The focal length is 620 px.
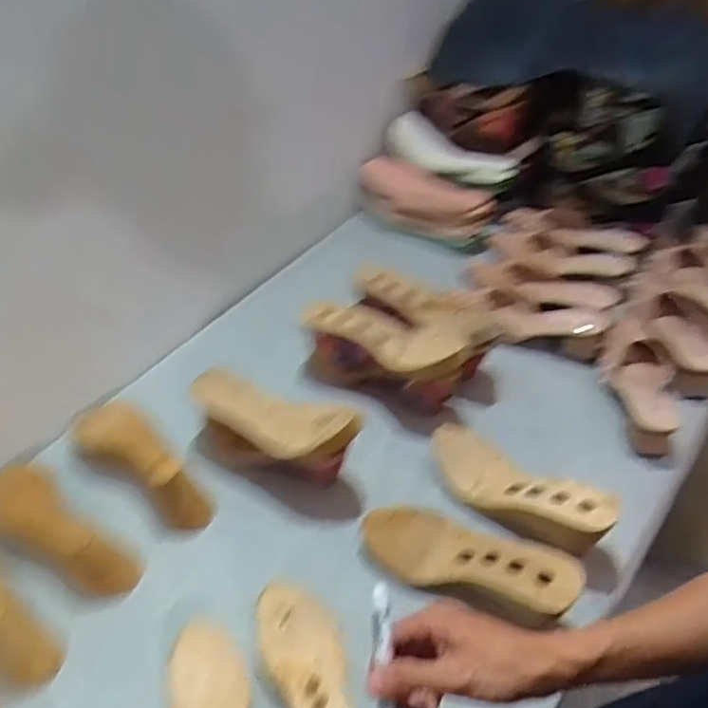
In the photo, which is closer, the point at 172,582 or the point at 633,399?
the point at 172,582

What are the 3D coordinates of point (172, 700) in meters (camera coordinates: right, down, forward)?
(-0.181, 0.345, 0.607)

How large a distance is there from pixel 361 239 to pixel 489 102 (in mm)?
330

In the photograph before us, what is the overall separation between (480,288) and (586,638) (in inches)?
25.79

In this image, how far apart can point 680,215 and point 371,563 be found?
84.0cm

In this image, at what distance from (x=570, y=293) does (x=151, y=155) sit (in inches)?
27.26

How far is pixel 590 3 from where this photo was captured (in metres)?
1.27

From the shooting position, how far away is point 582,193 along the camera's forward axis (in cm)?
114.9

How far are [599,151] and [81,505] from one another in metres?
1.00

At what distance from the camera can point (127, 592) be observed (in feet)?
2.35

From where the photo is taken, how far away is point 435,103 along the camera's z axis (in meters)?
1.14

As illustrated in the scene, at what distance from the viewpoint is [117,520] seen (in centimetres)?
77.8

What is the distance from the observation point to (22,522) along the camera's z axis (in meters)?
0.71

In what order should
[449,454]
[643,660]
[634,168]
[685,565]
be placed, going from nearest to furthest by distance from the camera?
[643,660] → [449,454] → [634,168] → [685,565]

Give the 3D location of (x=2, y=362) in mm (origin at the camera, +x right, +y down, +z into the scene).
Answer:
(-577, 13, 1001)

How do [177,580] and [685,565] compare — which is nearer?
[177,580]

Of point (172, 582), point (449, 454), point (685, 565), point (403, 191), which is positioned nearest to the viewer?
point (172, 582)

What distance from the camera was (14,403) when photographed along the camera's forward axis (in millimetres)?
1014

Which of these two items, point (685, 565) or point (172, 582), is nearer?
point (172, 582)

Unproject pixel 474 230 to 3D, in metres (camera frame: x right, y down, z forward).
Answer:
(0.216, -0.222, 1.120)

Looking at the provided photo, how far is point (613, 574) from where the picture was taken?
0.73 m

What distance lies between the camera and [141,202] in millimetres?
1015

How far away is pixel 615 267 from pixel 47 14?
91.1cm
